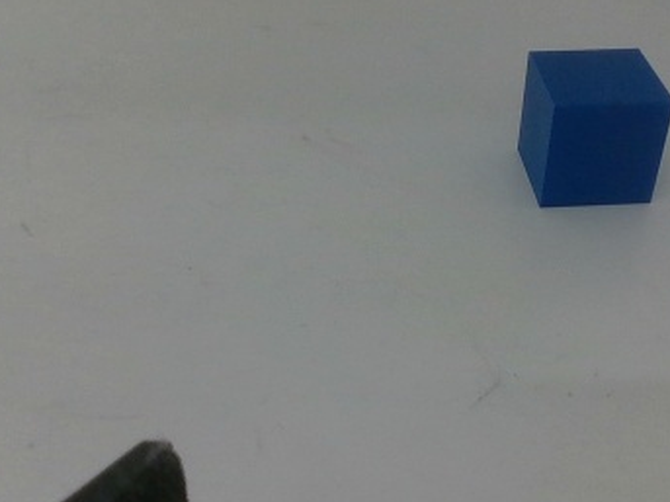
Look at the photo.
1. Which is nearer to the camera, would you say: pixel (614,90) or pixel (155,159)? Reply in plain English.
Of pixel (614,90) and pixel (155,159), the shallower in depth is pixel (614,90).
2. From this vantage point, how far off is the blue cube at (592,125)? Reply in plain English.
The estimated depth of the blue cube at (592,125) from the camera is 0.353 meters.
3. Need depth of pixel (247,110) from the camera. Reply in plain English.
The camera sees pixel (247,110) at a depth of 0.457 meters.
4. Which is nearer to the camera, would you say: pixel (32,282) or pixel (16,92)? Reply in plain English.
Weighing pixel (32,282) against pixel (16,92) for camera distance, the nearer is pixel (32,282).
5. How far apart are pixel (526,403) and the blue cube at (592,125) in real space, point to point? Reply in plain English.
In the real scene, pixel (526,403) and the blue cube at (592,125) are separated by 0.125 meters, point to point.
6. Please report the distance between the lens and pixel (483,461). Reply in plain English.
By my estimate, pixel (483,461) is 0.274 meters from the camera.
